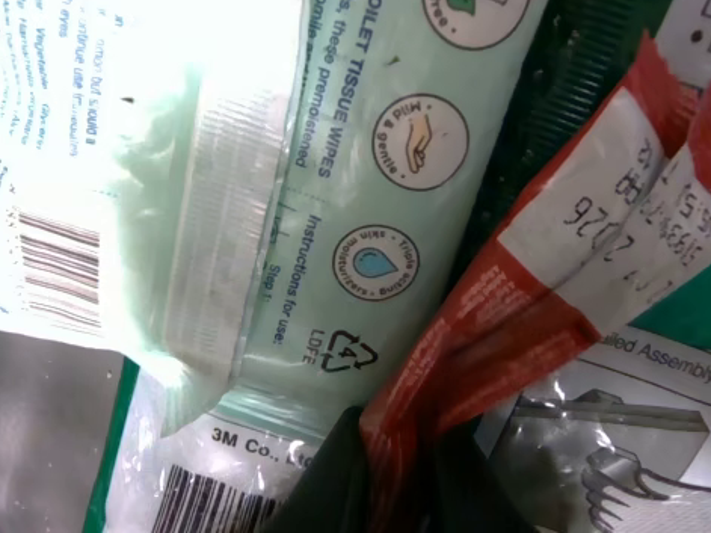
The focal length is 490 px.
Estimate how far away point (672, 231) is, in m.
0.07
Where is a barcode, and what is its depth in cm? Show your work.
Pixel: (59, 245)
Opposite edges: (24, 273), (98, 272)
Apparent span = √((98 - 24)² + (273 - 272)²) = 74 px
True span ≈ 1.2 cm
Distance from the camera = focal length × true span / apparent span = 490 × 1.2 / 74 = 7.9 cm
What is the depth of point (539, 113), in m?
0.08
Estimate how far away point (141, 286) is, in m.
0.08
